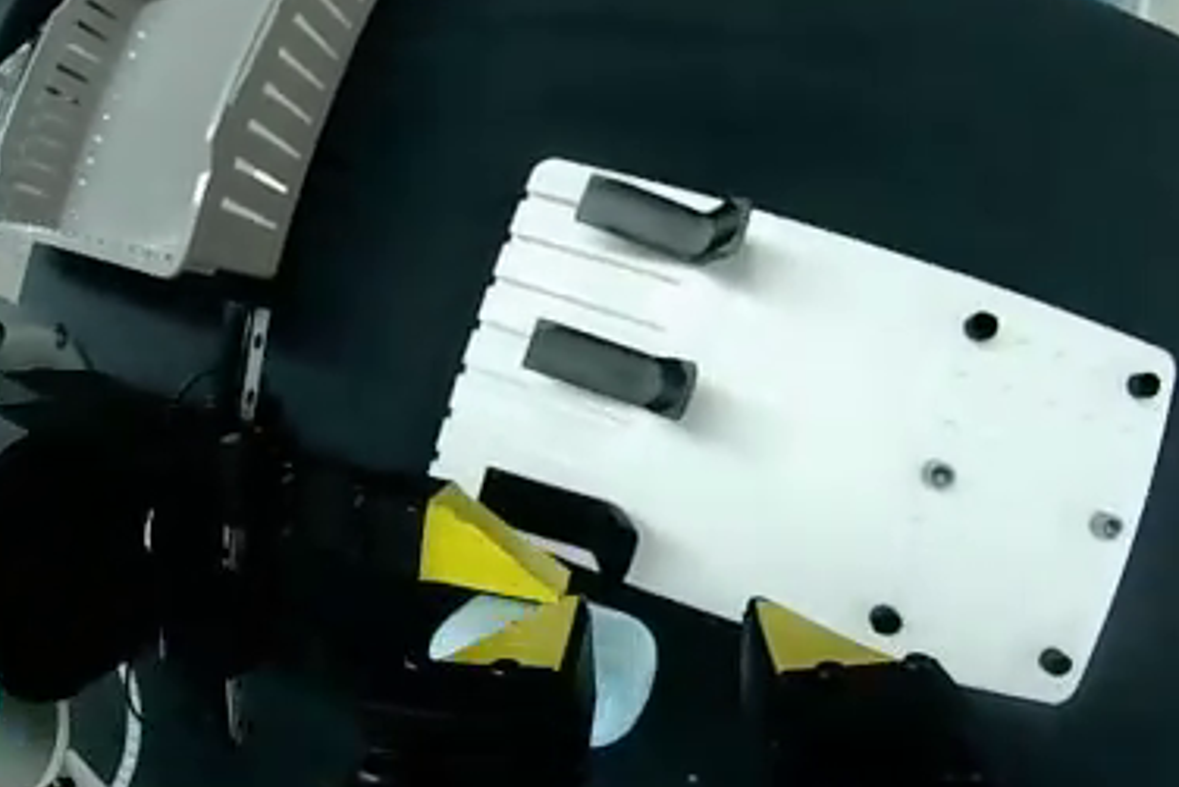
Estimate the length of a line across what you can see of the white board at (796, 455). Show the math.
Actual span ~ 14.8 cm
Opposite edges: (750, 598), (864, 246)
Span in pixels = sqrt((864 - 750)**2 + (598 - 246)**2) = 370 px
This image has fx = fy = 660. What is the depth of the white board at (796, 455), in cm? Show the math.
Distance from the camera = focal length * actual span / span in pixels = 660 * 14.8 / 370 = 26.4 cm
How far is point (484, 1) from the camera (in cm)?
31.3
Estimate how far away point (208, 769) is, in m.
0.291
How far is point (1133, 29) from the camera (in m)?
0.253
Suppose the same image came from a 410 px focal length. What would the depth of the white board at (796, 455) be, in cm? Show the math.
Distance from the camera = focal length * actual span / span in pixels = 410 * 14.8 / 370 = 16.4 cm
